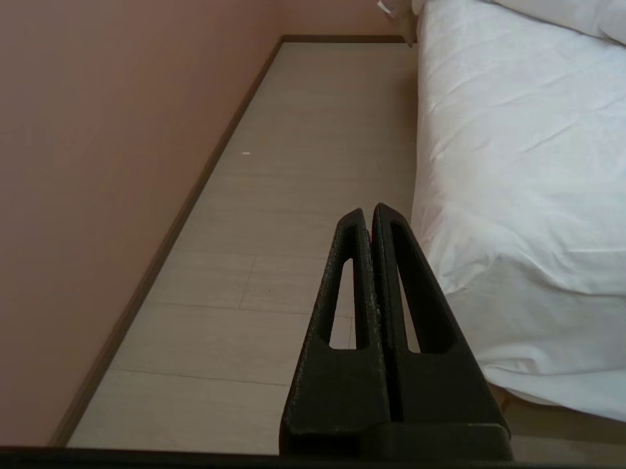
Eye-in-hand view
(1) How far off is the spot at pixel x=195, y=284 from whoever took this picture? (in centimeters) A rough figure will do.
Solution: about 119 cm
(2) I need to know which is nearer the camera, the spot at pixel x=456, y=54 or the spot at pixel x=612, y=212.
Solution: the spot at pixel x=612, y=212
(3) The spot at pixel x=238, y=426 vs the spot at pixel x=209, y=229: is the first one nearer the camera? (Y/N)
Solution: Y
